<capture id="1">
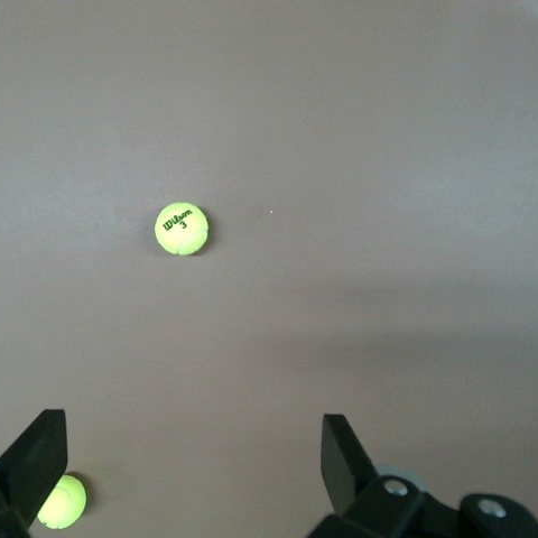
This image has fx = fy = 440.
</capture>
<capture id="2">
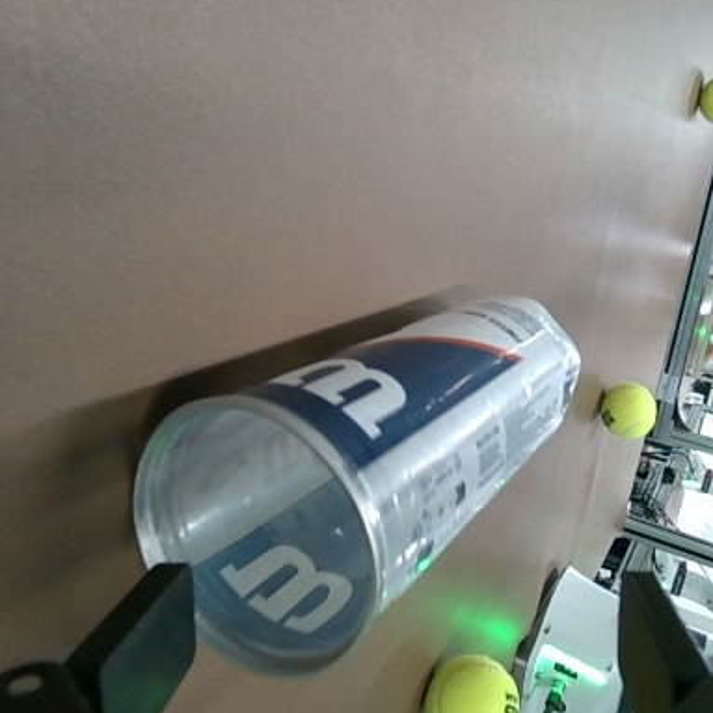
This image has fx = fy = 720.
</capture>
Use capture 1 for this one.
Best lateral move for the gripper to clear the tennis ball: right.
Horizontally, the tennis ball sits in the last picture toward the right.
